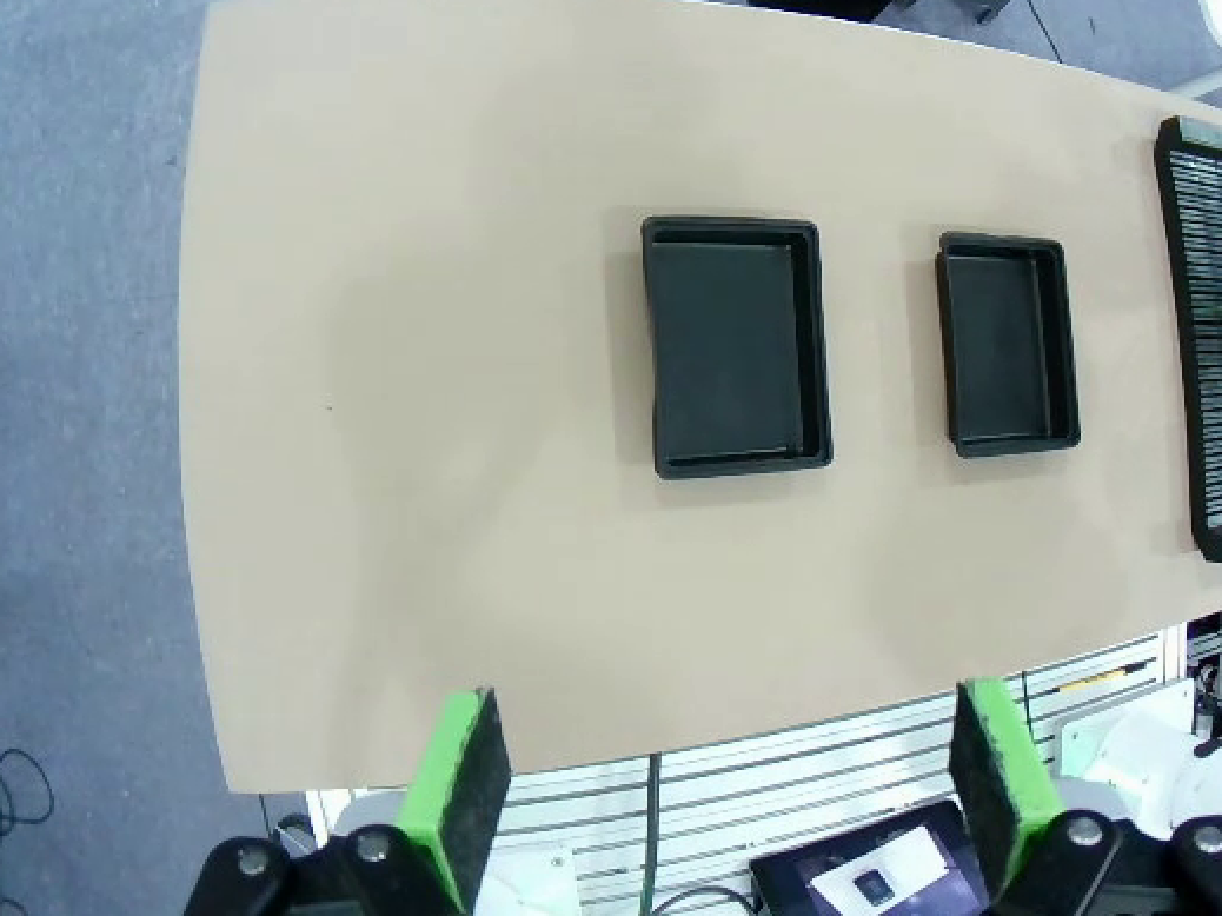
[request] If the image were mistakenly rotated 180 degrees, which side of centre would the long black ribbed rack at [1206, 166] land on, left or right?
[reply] left
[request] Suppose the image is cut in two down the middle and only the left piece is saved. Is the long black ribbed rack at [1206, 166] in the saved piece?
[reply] no
